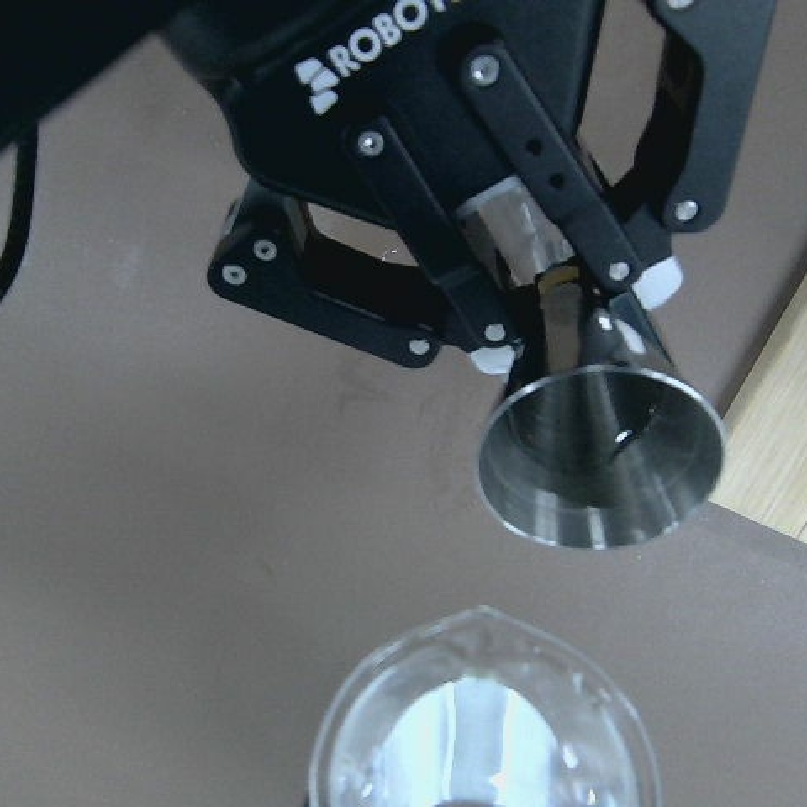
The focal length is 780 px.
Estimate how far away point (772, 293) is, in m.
0.412
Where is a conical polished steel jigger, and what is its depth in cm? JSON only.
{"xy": [602, 449], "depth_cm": 19.0}
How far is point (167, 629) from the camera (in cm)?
48.8
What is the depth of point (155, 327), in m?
0.437
